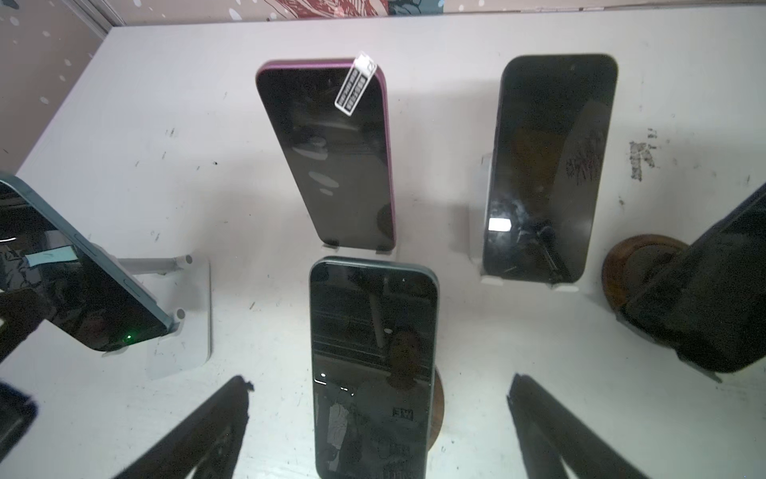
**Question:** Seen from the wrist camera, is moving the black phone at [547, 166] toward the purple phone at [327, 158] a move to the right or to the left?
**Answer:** left

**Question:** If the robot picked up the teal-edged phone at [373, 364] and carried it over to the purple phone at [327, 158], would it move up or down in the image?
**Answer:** up

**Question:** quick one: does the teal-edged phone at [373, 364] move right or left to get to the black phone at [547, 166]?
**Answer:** right

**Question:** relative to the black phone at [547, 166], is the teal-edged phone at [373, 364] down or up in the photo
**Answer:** down

